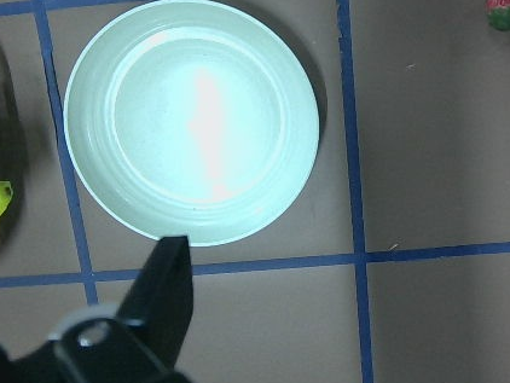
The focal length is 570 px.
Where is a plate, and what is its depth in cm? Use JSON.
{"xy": [192, 129], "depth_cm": 45.6}
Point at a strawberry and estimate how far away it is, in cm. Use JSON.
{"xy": [506, 3], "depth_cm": 41.4}
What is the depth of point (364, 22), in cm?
44.2
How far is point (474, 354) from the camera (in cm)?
50.8
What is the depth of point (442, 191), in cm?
47.3
